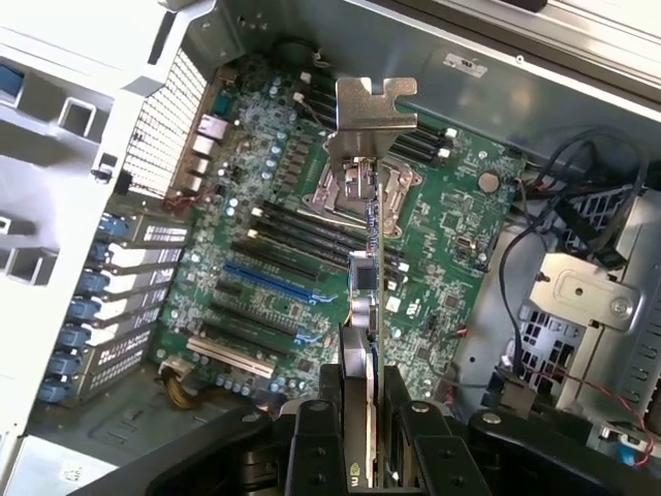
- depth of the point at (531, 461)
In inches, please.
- Around 3.8 inches
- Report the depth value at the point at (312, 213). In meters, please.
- Around 0.396 meters
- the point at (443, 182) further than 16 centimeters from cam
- Yes
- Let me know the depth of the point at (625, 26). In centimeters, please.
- Around 41.5 centimeters
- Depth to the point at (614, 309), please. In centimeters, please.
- Around 32.2 centimeters
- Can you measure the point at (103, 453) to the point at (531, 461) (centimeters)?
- Around 26.9 centimeters
